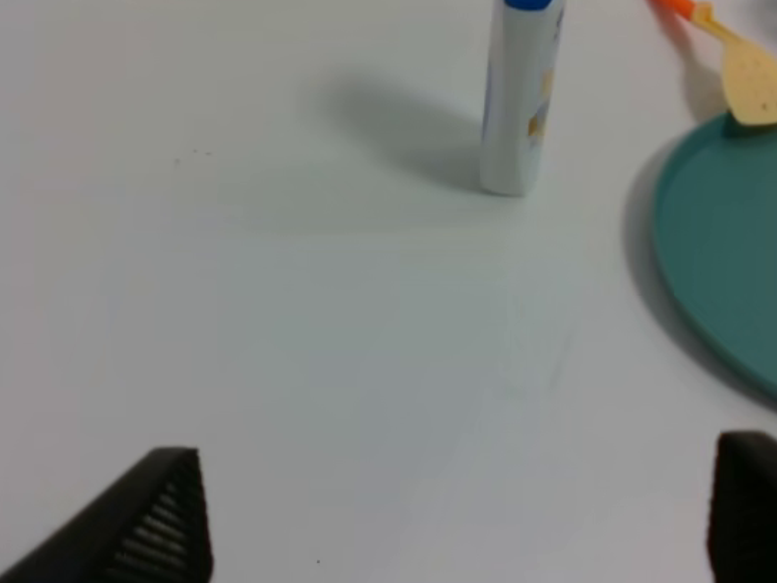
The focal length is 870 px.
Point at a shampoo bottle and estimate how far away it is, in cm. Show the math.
Location: (522, 66)
Endpoints: (488, 56), (555, 65)
Size in the image = √((555 - 488)² + (65 - 56)²) = 68 px
Actual size ≈ 3.1 cm
Depth = focal length × actual size / size in the image = 870 × 3.1 / 68 = 39.7 cm
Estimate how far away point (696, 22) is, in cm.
55.5
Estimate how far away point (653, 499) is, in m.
0.353
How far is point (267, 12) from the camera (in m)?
0.575
